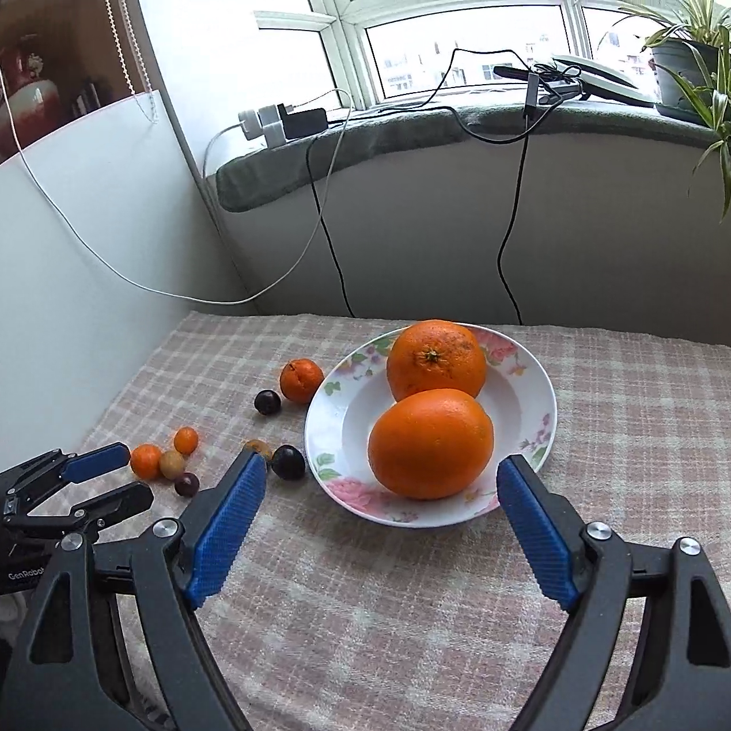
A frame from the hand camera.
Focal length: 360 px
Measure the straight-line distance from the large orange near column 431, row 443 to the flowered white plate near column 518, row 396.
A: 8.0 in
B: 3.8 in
B
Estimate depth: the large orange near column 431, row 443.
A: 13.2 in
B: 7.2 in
B
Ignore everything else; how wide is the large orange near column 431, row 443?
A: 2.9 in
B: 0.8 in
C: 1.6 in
A
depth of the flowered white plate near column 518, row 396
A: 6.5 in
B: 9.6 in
B
